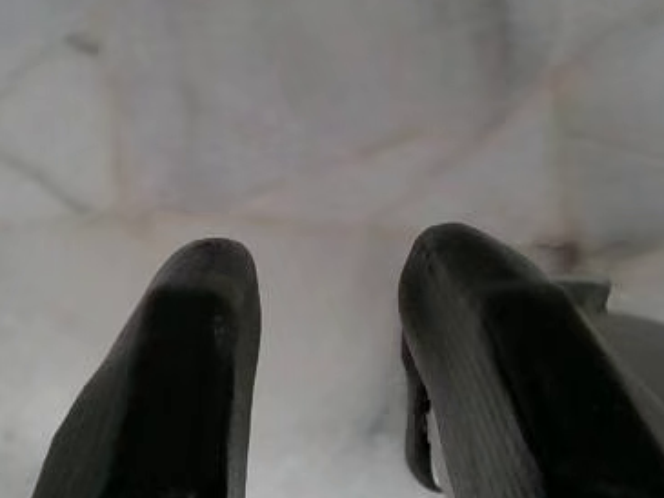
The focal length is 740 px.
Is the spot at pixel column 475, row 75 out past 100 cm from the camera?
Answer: Nope.
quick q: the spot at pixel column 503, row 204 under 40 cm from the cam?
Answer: Nope.
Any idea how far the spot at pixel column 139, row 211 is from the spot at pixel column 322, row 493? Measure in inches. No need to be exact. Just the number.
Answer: 12
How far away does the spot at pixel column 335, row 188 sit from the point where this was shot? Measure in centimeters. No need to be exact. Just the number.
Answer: 66
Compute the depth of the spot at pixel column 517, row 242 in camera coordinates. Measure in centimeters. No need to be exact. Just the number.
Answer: 66
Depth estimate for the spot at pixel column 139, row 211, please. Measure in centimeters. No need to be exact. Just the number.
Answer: 67
